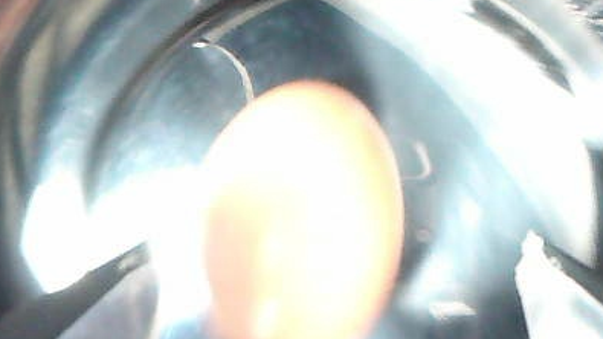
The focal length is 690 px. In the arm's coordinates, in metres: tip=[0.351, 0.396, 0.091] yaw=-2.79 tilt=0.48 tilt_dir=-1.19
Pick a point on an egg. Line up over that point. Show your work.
Egg: at (303, 231)
Going straight down, the gripper lands at: (342, 253)
Error right in the picture ≈ -0.008 m
Error up in the picture ≈ 0.005 m
Picture right, in the arm's axes = (cos(yaw), sin(yaw)) = (cos(-2.79), sin(-2.79)) = (-0.939, -0.344)
Picture up, in the arm's axes = (-sin(yaw), cos(yaw)) = (0.344, -0.939)
Move = error right * picture right + error up * picture up = -0.008 * (-0.939, -0.344) + 0.005 * (0.344, -0.939) = (0.009, -0.002) m
Goal = tip + move = (0.351, 0.396) + (0.009, -0.002) = (0.360, 0.394) m
Distance to move = sqrt(0.009^2 + (-0.002)^2) = 0.009 m
Lined up to begin with (within 0.02 m)? 0.009 < 0.02, so yes
